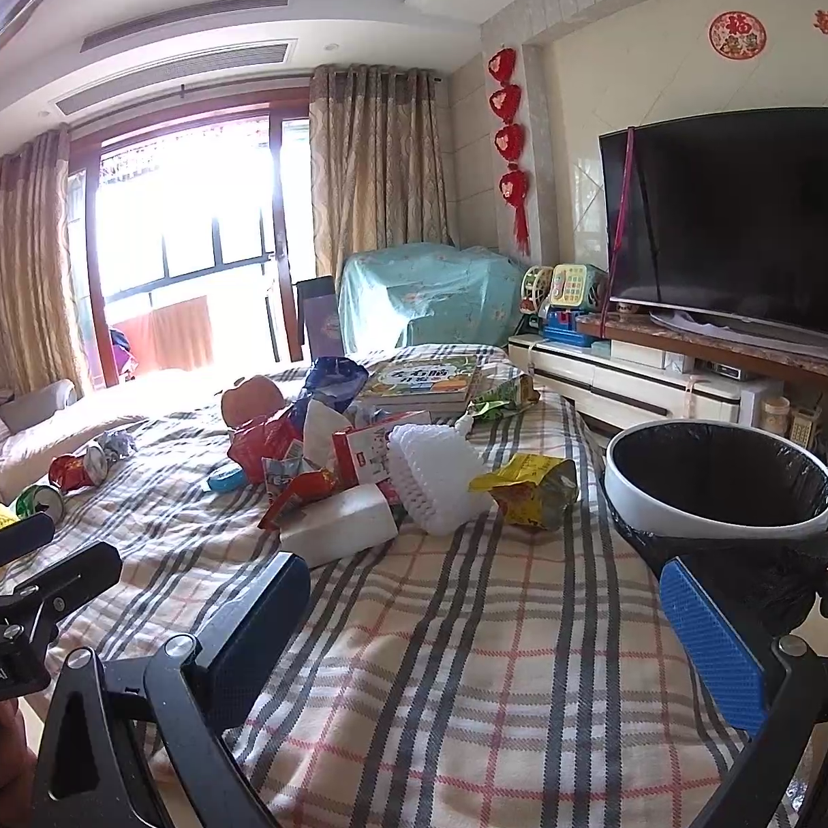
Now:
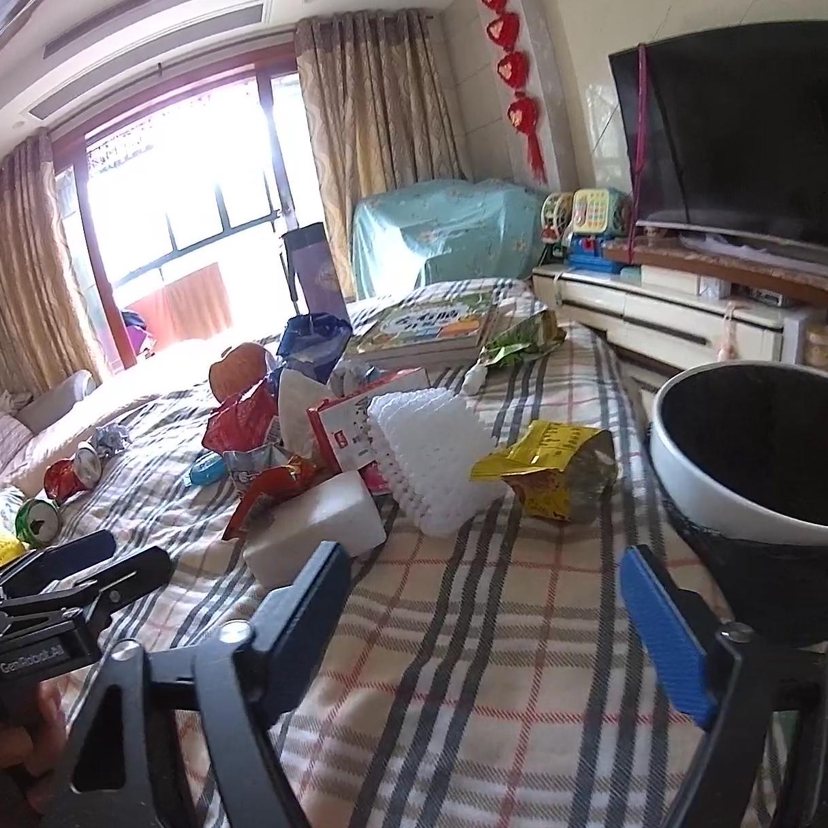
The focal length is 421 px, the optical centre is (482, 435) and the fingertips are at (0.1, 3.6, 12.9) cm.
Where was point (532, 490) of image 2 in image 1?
[513, 503]
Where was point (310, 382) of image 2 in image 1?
[334, 413]
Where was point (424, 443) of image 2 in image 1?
[435, 463]
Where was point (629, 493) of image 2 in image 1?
[586, 509]
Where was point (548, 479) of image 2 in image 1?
[526, 493]
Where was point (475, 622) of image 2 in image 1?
[469, 593]
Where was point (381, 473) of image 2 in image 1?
[393, 487]
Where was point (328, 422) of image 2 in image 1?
[352, 443]
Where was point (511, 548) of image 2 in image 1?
[496, 545]
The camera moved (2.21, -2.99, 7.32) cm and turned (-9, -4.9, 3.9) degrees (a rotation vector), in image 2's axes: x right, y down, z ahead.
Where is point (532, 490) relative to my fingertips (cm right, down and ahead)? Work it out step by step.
Match in image 1: (513, 503)
Lens distortion: small
Without the rotation = (513, 503) rotated by (9, 4.9, -3.9) degrees = (551, 433)
Parallax in y = 433 - 490 = -57 px
Pixels from centre = 433 - 435 = -2 px
Depth = (focal length · move down - pixels from centre · move ahead) / parallax = (421 · (-2.99) - (-2) · 7.32) / (-57) = (-1258.79 - (-14.64)) / (-57) = -1244.15 / (-57) = 21.8 cm
Right of the camera = (x - centre x) · depth / focal length = (532 - 482) · 21.8 / 421 = 2.6 cm
Down from the camera = (y - centre y) · depth / focal length = (490 - 435) · 21.8 / 421 = 2.8 cm
From the fingertips = (right, down, depth) - fingertips = (2.6, 2.8, 21.8) - (0.1, 3.6, 12.9) = (2.5, -0.8, 8.9) cm
Between the fingers? no
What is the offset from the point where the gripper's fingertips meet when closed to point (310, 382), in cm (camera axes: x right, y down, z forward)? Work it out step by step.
Match in image 1: (334, 413)
Lens distortion: small
Without the rotation = (334, 413) rotated by (9, 4.9, -3.9) degrees = (368, 356)
Parallax in x = 368 - 310 = 58 px
Pixels from centre = 368 - 482 = -114 px
Depth = (focal length · move right - pixels from centre · move ahead) / parallax = (421 · 2.21 - (-114) · 7.32) / 58 = (930.41 - (-834.48)) / 58 = 1764.89 / 58 = 30.4 cm
Right of the camera ≈ -13.2 cm
Down from the camera ≈ -4.1 cm
From the fingertips = (right, down, depth) - fingertips = (-13.2, -4.1, 30.4) - (0.1, 3.6, 12.9) = (-13.3, -7.7, 17.5) cm
Between the fingers? no
